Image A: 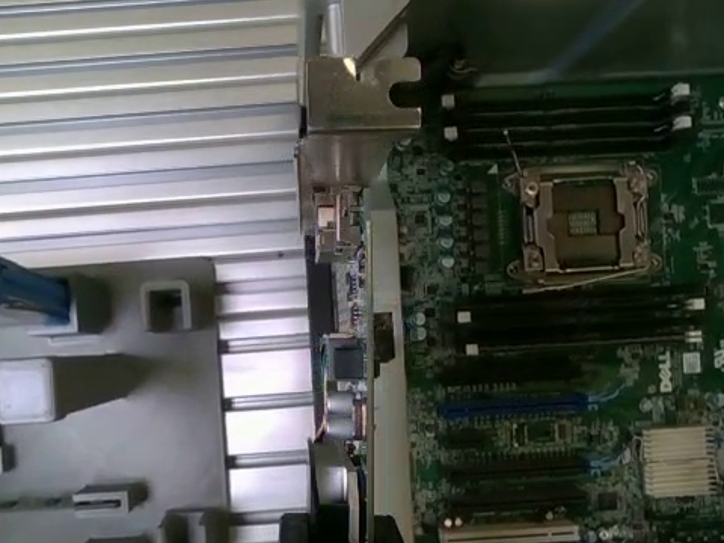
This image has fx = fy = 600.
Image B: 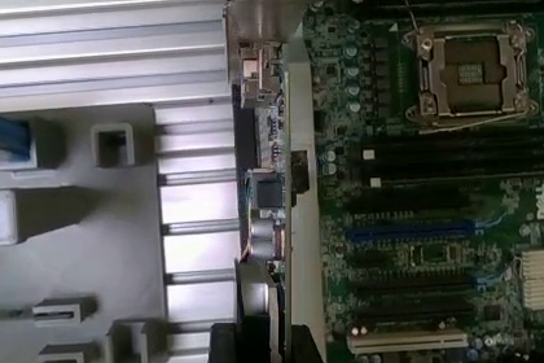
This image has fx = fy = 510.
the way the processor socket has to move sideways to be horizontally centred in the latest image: left.
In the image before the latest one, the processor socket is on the right.
